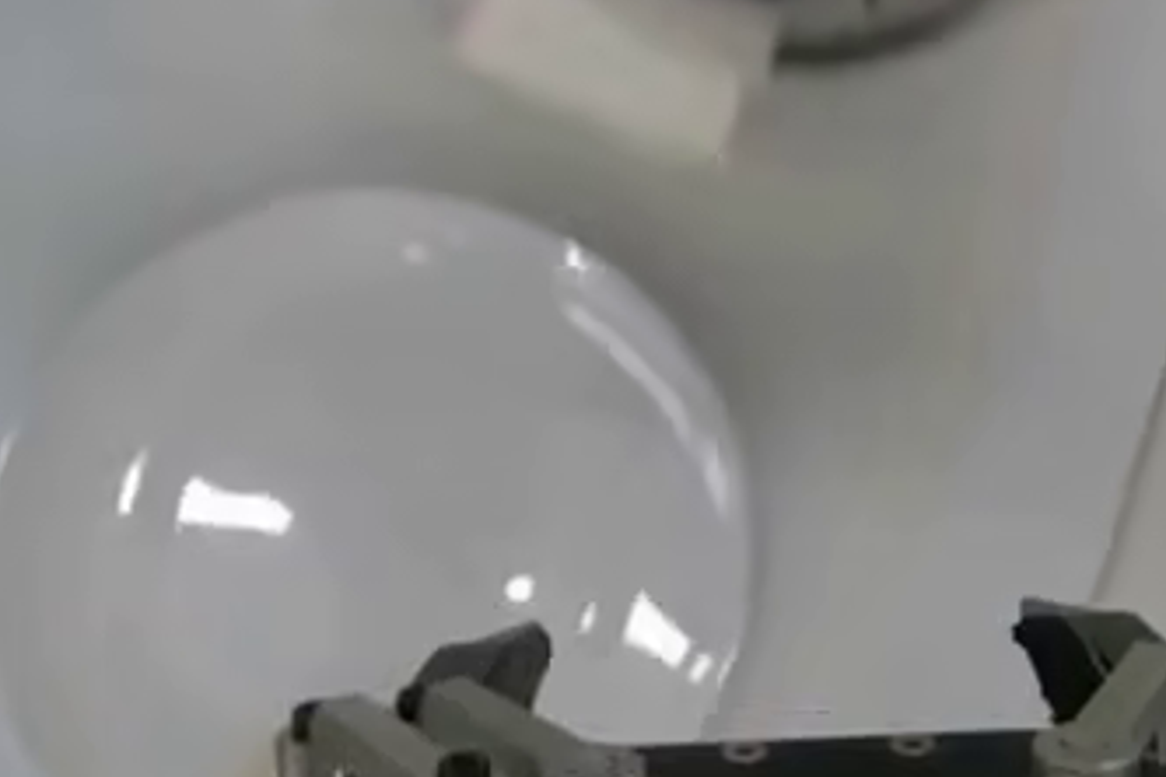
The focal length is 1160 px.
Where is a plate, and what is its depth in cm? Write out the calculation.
Location: (369, 547)
Edges: (2, 645), (712, 384)
Apparent size = sqrt((712 - 2)**2 + (645 - 384)**2) = 756 px
Actual size ~ 31.2 cm
Distance = focal length * actual size / apparent size = 1160 * 31.2 / 756 = 47.9 cm
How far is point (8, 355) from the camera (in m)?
0.462
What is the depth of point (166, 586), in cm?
47.9
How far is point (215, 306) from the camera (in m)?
0.471
